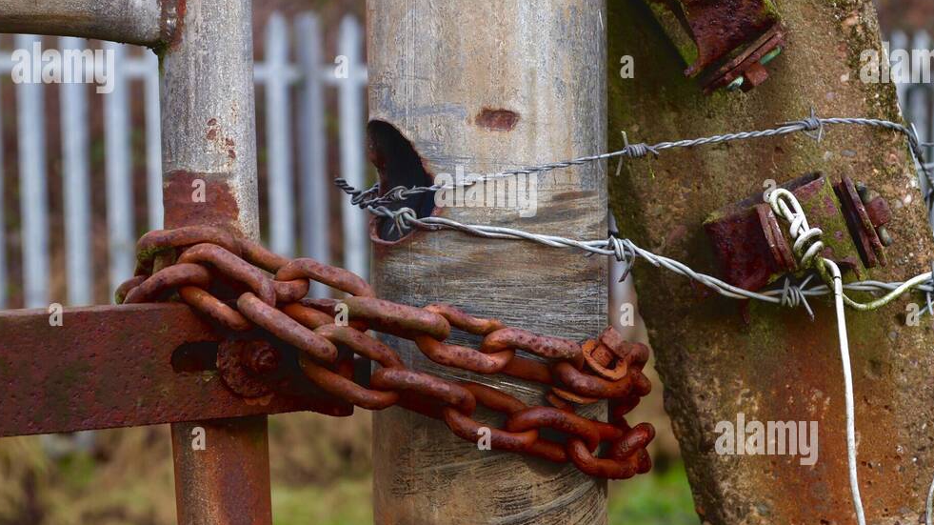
Seen from the camera, the rusty bracket at pixel (769, 241) lies at a depth of 899 millimeters.
The scene depth at the rusty chain is 841 millimeters.
The vector from the barbed wire at pixel (657, 148) to the rusty chain at pixel (381, 370) has a length of 218 millimeters.
The estimated depth of the white wire at pixel (832, 274) from the camera is 915 millimeters.
